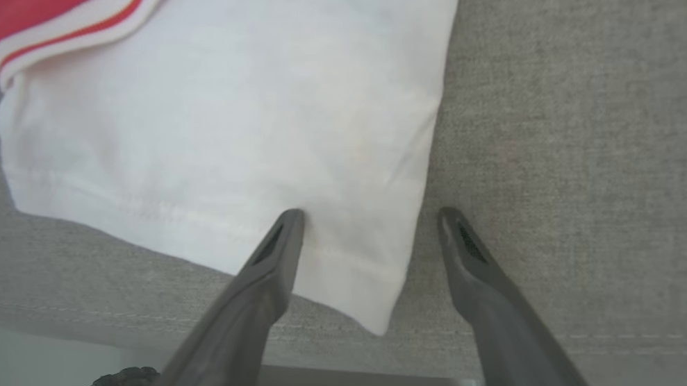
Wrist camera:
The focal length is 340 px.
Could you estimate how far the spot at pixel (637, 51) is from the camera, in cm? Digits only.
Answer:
6.8
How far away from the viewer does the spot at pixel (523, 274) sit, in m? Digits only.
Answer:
0.093
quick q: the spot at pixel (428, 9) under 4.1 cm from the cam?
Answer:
No.
